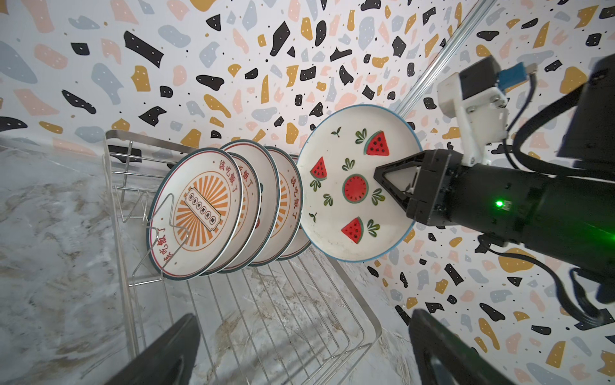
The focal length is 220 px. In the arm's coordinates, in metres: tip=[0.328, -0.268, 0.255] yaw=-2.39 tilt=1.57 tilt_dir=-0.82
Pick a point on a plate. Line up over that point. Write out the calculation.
Plate: pixel (355, 223)
Where the gripper would land: below the image
Offset right in the image: about 0.105 m
Offset up in the image: about 0.199 m
Image right, in the arm's axes = (cos(yaw), sin(yaw)) = (cos(-2.39), sin(-2.39)) = (-0.731, -0.683)
Image up, in the arm's axes = (-sin(yaw), cos(yaw)) = (0.683, -0.731)
Move = offset right * image right + offset up * image up = 0.105 * (-0.731, -0.683) + 0.199 * (0.683, -0.731) = (0.059, -0.217) m
Target = tip + move = (0.328, -0.268) + (0.059, -0.217) = (0.387, -0.485) m
Distance to move = sqrt(0.059^2 + (-0.217)^2) = 0.225 m
Lined up already (within 0.02 m)? 0.225 >= 0.02, so no
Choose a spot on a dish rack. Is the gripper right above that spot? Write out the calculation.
Dish rack: pixel (289, 324)
Where the gripper would land: below the image
Offset right in the image: about 0.125 m
Offset up in the image: about 0.187 m
Image right, in the arm's axes = (cos(yaw), sin(yaw)) = (cos(-2.39), sin(-2.39)) = (-0.731, -0.683)
Image up, in the arm's axes = (-sin(yaw), cos(yaw)) = (0.683, -0.731)
Move = offset right * image right + offset up * image up = 0.125 * (-0.731, -0.683) + 0.187 * (0.683, -0.731) = (0.036, -0.222) m
Target = tip + move = (0.328, -0.268) + (0.036, -0.222) = (0.364, -0.490) m
Distance to move = sqrt(0.036^2 + (-0.222)^2) = 0.225 m
Lined up (within 0.02 m)? 0.225 >= 0.02, so no
